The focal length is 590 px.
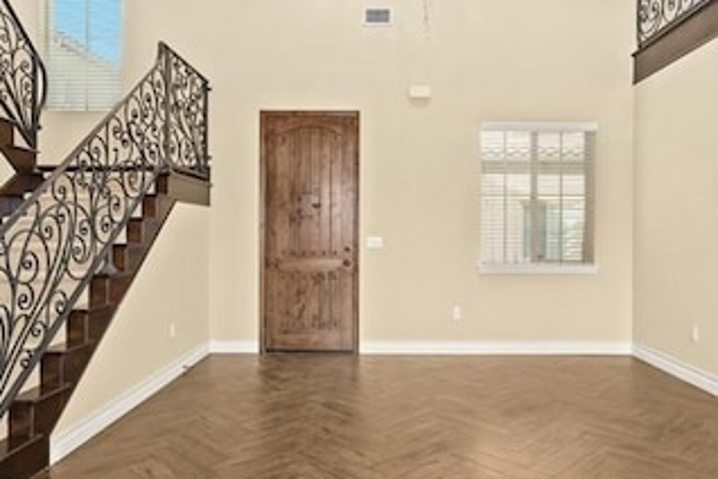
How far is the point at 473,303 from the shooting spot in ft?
20.9

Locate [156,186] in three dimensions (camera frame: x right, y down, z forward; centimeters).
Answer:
(-166, -44, 491)

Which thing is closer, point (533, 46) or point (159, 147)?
point (159, 147)

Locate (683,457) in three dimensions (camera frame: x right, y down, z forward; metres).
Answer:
(1.86, 1.24, 3.33)

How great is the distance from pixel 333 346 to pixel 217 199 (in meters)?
2.04

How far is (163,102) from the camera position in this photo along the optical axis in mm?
5364

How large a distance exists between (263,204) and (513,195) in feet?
9.00

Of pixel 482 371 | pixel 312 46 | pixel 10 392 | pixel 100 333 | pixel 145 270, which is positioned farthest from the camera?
pixel 312 46

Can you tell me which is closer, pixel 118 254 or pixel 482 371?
pixel 118 254

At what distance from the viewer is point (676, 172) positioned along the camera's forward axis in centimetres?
528

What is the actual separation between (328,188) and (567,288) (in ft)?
9.27

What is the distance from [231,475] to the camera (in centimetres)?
314

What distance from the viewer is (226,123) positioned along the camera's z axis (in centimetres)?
646

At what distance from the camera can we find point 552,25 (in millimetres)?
6354

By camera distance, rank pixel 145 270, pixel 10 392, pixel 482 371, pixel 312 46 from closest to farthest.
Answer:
1. pixel 10 392
2. pixel 145 270
3. pixel 482 371
4. pixel 312 46

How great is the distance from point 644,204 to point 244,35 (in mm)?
4626

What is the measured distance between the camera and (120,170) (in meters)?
4.54

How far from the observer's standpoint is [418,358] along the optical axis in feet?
20.1

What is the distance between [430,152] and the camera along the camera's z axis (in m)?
6.39

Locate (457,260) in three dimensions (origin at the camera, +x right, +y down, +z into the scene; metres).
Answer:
(1.09, 0.23, 6.40)

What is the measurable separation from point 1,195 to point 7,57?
1.27 meters

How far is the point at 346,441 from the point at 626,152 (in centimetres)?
454

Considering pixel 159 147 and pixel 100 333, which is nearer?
pixel 100 333
